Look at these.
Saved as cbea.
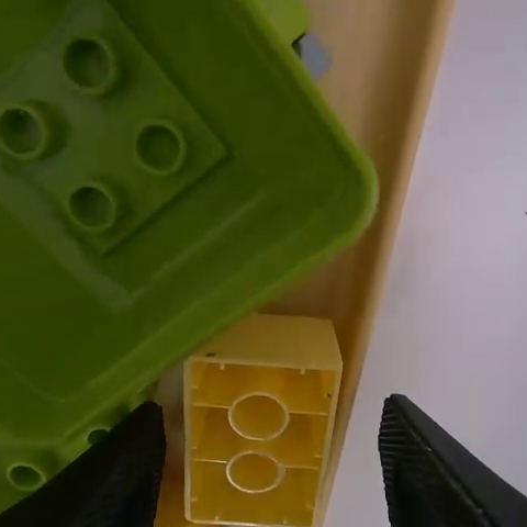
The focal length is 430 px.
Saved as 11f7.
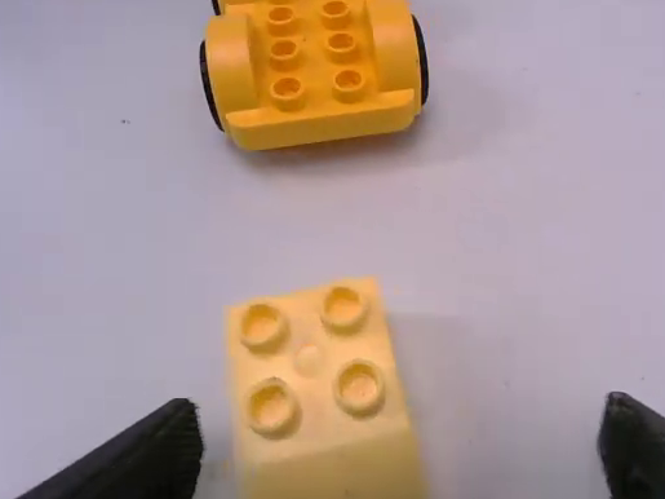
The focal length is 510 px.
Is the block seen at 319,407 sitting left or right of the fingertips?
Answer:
left
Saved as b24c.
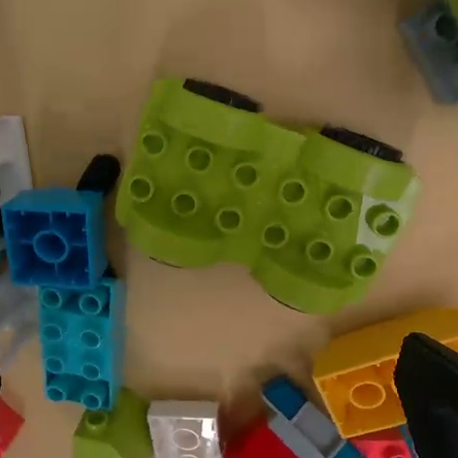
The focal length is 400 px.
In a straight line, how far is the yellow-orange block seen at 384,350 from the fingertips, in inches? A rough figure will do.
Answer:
4
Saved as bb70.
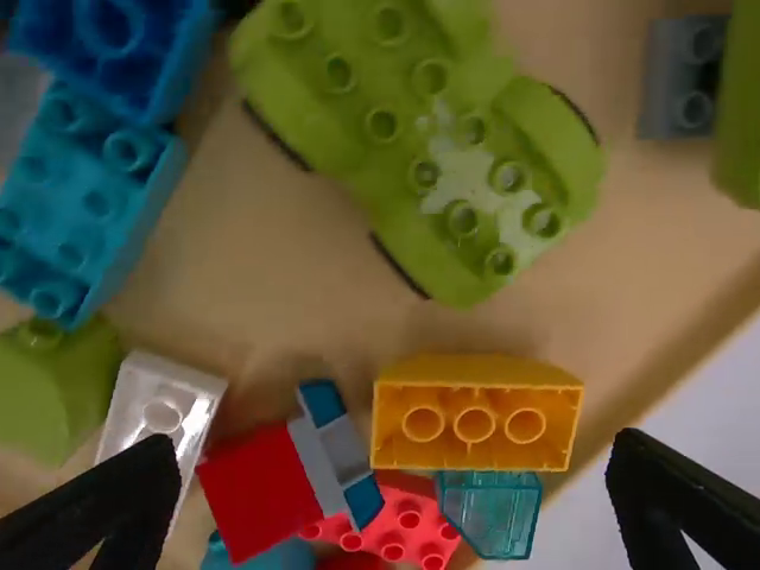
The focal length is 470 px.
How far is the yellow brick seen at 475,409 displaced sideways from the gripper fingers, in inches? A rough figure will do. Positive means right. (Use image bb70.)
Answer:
1
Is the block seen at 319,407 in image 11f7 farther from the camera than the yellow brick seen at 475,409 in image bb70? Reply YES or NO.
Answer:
NO
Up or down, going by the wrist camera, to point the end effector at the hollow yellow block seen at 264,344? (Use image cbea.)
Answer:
up
